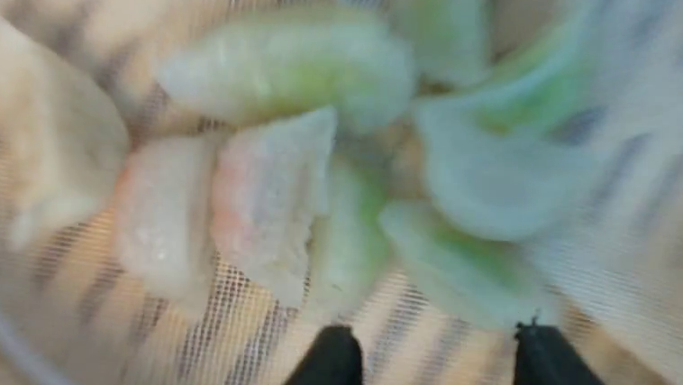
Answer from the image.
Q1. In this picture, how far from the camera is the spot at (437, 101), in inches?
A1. The camera is 7.7 inches from the spot at (437, 101).

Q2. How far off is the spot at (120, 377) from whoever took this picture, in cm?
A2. Its depth is about 20.5 centimetres.

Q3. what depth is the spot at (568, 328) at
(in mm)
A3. Around 209 millimetres.

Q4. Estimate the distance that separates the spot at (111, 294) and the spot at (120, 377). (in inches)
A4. Straight line: 0.8 inches.

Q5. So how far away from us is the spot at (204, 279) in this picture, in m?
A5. Looks like 0.200 metres.

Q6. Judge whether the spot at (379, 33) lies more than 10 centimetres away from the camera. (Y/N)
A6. Y

